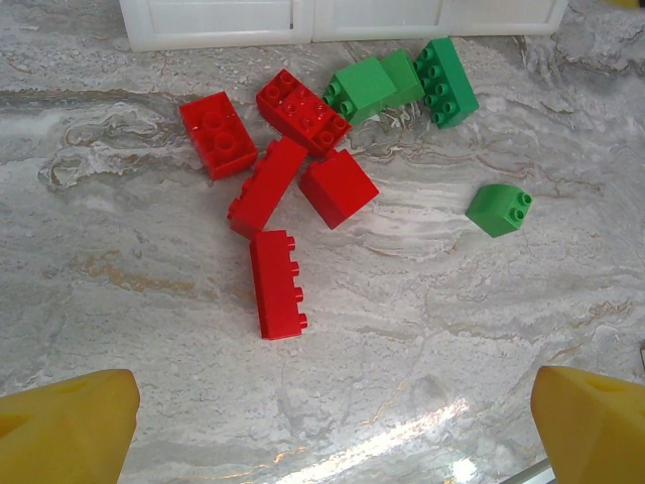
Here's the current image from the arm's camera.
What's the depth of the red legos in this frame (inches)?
10.1

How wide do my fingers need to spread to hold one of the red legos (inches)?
1.7

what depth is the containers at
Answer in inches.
10.7

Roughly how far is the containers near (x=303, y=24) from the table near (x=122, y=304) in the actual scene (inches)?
8.6

